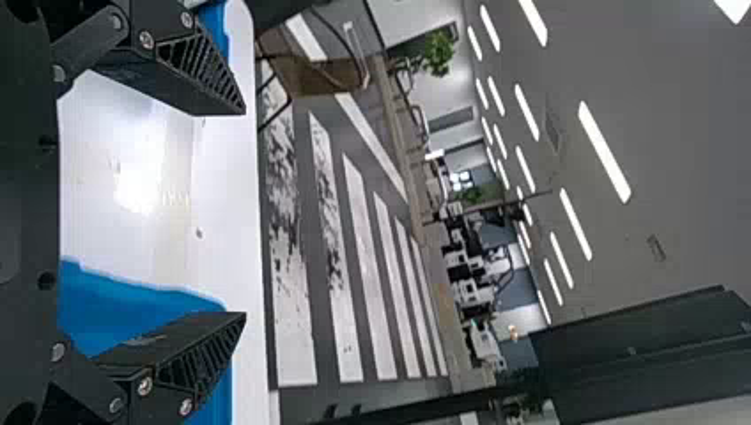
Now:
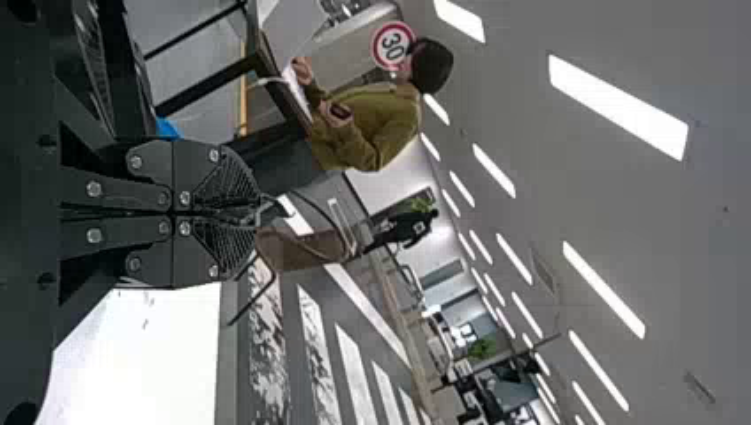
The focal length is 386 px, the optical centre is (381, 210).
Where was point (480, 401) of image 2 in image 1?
[465, 238]
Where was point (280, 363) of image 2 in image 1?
[292, 181]
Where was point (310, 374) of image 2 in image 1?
[318, 194]
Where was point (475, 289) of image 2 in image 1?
[481, 139]
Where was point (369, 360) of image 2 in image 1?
[370, 189]
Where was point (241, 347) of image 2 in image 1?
[260, 162]
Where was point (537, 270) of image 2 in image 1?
[547, 127]
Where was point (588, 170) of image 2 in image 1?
[633, 25]
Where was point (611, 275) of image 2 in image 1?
[617, 141]
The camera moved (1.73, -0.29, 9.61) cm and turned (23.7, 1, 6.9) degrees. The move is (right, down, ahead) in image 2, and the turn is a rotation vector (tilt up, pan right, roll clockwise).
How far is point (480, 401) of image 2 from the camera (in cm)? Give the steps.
In image 1: (465, 238)
Lens distortion: small
Without the rotation = (465, 238) rotated by (-23.7, -1, -6.9) degrees = (481, 401)
Parallax in x = 481 - 480 = 1 px, too small to triangulate
Estimated depth ~ 870.7 cm
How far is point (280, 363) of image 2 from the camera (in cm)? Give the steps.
In image 1: (292, 181)
Lens distortion: small
Without the rotation = (292, 181) rotated by (-23.7, -1, -6.9) degrees = (286, 358)
Parallax in x = 286 - 280 = 6 px, too small to triangulate
Estimated depth ~ 240.1 cm
